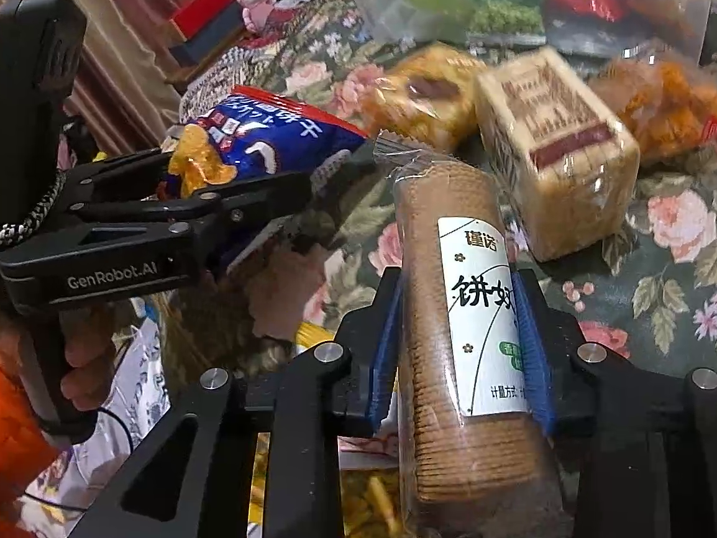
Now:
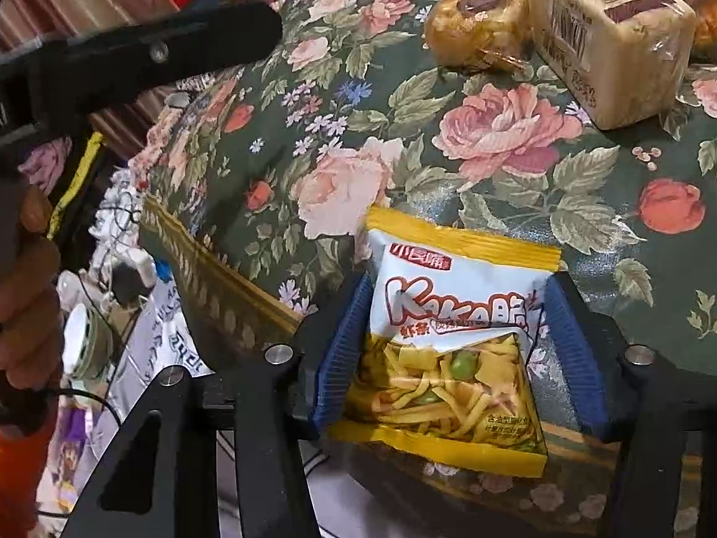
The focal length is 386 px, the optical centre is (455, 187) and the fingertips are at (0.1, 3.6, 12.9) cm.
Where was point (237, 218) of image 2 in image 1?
[201, 303]
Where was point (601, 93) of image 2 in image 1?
[532, 229]
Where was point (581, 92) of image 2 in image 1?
[518, 217]
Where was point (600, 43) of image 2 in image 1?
[526, 184]
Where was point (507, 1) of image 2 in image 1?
[458, 97]
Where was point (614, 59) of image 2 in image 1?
[538, 204]
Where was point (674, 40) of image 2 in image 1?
[610, 180]
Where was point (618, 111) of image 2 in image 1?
[550, 247]
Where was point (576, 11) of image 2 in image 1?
[506, 142]
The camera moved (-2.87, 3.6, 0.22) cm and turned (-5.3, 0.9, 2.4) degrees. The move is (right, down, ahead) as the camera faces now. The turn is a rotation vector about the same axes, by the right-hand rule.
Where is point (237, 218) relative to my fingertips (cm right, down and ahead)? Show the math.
Match in image 1: (201, 303)
Lens distortion: too large to triangulate
Estimated depth: about 16.9 cm
Right of the camera: about -10.8 cm
Down from the camera: about 1.5 cm
From the fingertips = (right, down, depth) - fingertips = (-10.8, 1.5, 16.9) - (0.1, 3.6, 12.9) = (-10.9, -2.1, 4.0) cm
Between the fingers? no
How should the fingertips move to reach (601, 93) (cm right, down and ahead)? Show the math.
Match in image 1: (532, 229)
Lens distortion: too large to triangulate
Estimated depth: about 12.8 cm
Right of the camera: about 5.2 cm
Down from the camera: about -3.4 cm
From the fingertips = (right, down, depth) - fingertips = (5.2, -3.4, 12.8) - (0.1, 3.6, 12.9) = (5.1, -7.0, -0.1) cm
Between the fingers? no
